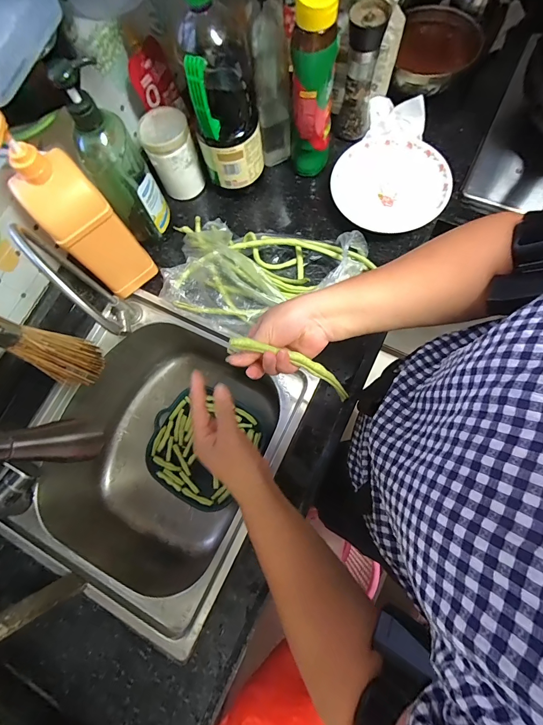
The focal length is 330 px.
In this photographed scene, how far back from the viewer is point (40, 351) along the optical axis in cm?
36.2

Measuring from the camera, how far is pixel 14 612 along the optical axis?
0.376m

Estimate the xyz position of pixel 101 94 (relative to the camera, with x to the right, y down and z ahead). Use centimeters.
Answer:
(-27.6, -43.0, 53.0)

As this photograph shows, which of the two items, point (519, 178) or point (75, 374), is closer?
point (75, 374)

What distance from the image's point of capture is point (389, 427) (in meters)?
0.305

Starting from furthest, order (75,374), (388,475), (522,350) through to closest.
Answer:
(75,374), (388,475), (522,350)

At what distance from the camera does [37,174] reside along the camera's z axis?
15.80 inches

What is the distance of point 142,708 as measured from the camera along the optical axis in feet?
1.446

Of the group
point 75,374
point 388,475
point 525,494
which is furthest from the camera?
point 75,374

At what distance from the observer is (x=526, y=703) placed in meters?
0.137

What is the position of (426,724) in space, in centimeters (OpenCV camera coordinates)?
(8.9, 20.8, 18.7)

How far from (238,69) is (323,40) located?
121 millimetres

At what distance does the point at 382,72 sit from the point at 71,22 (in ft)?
1.643

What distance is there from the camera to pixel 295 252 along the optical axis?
58.0 centimetres

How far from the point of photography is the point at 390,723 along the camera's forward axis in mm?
234

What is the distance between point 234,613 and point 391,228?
0.662 metres

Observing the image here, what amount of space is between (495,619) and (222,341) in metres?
0.490

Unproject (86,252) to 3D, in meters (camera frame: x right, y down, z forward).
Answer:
(-0.268, -0.158, 0.470)

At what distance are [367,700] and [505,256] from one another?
38.3 centimetres

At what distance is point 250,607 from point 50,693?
306mm

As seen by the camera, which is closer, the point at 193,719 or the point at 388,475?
the point at 388,475

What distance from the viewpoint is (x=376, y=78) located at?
0.608 meters

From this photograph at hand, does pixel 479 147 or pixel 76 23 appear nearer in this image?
pixel 76 23
